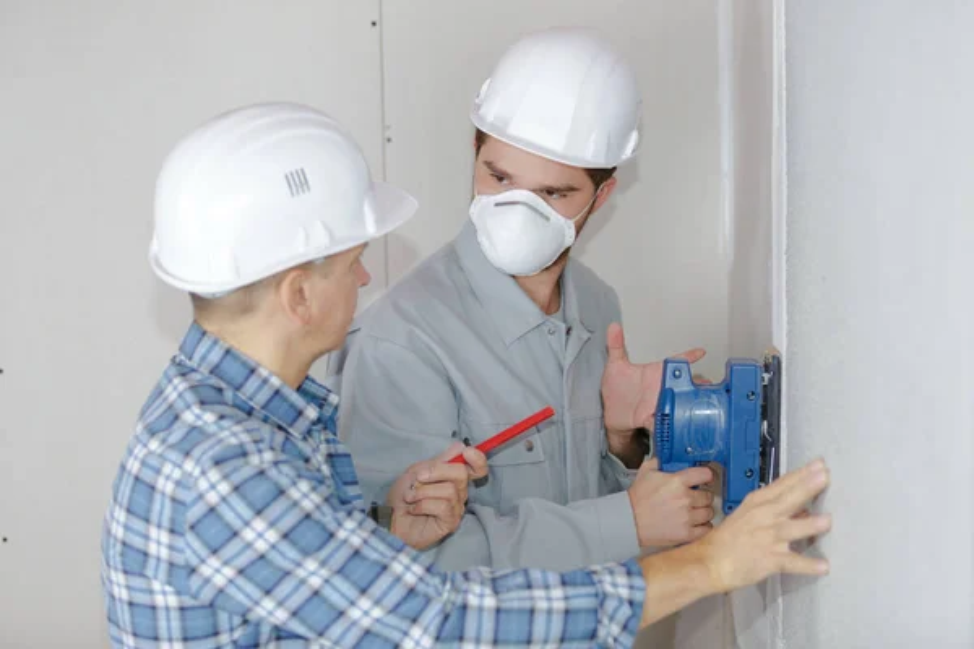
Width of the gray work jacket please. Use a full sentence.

From the image, the width of the gray work jacket is estimated at 0.45m.

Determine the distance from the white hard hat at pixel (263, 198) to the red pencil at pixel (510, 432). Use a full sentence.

As the crow flies, the white hard hat at pixel (263, 198) to the red pencil at pixel (510, 432) is 0.49m.

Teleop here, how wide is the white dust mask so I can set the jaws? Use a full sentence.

The white dust mask is roughly 0.13m across.

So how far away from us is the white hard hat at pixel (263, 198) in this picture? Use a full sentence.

The photo places the white hard hat at pixel (263, 198) at a depth of 1.83m.

